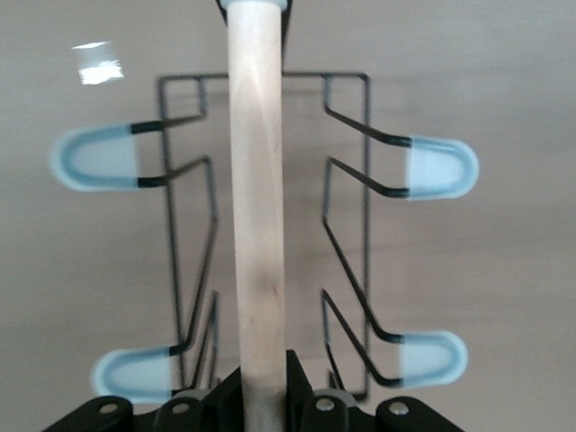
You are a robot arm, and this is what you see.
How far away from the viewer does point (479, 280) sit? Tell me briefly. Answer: The depth is 14.4 inches.
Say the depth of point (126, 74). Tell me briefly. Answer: Depth: 13.4 inches.
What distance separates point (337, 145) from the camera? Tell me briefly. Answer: Point (337, 145) sits about 13.5 inches away.
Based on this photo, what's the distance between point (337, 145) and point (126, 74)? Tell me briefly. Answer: Best guess: 6.9 inches.
